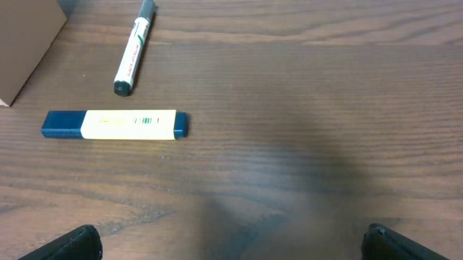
Up or down, and how much, to bring the fingers in line with the box at (13, 26) in the wrist camera picture, in m? -> 0.071 up
How far must you still advance to be level with the box at (13, 26), in m? -> 0.197
Which way must you shift to be aligned with the box at (13, 26): left or right? -> left
